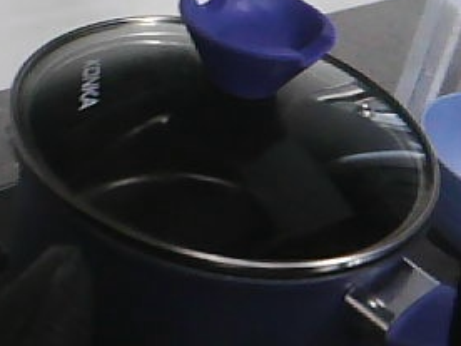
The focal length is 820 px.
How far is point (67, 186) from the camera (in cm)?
26.3
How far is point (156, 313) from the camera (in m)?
0.255
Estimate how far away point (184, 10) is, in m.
0.300
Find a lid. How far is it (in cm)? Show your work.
Pixel: (89, 111)
Opposite edges: (12, 97), (431, 204)
Size in pixels = sqrt((431 - 12)**2 + (204 - 97)**2) = 432 px
Actual size ~ 15.4 cm
Depth = focal length * actual size / size in pixels = 820 * 15.4 / 432 = 29.2 cm
